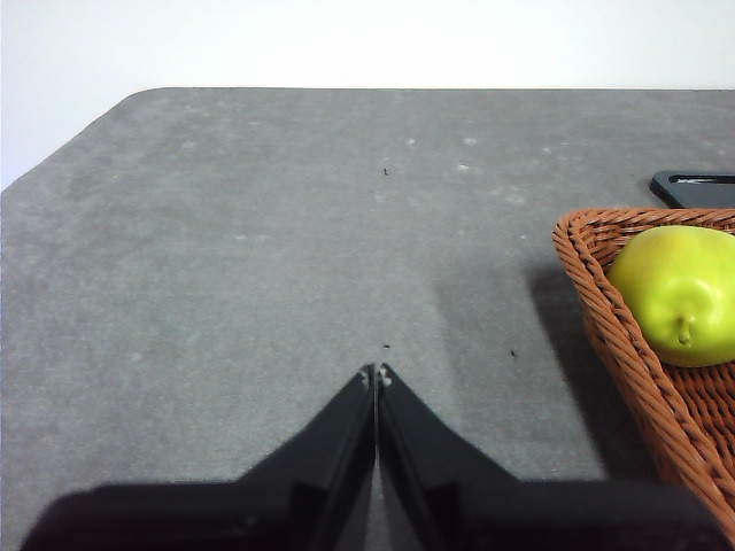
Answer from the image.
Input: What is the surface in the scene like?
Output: It is a flat, grey surface with a slightly mottled look and a few small dark specks.
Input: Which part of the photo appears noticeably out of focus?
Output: The dark gripper at the bottom of the photo appears blurred.
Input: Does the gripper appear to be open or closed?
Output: The gripper appears to be closed, as its tips are together with almost no gap between them.
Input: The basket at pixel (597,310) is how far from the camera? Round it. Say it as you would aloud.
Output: Twenty-four centimetres
